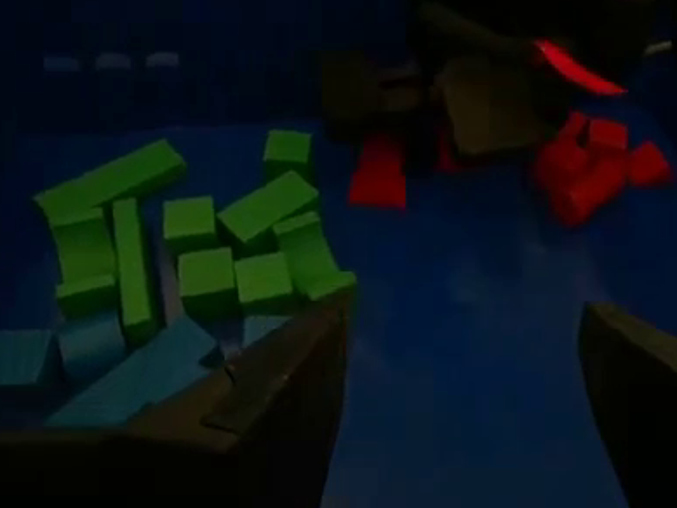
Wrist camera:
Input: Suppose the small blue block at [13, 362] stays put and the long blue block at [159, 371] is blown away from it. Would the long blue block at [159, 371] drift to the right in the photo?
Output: yes
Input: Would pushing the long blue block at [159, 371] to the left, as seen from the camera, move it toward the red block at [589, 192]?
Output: no
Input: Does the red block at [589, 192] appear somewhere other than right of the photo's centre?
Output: no
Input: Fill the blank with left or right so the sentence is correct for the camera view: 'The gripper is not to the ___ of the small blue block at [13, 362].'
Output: left
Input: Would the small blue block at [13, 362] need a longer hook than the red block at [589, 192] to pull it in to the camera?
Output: no
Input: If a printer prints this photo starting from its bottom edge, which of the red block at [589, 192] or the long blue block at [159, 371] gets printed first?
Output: the long blue block
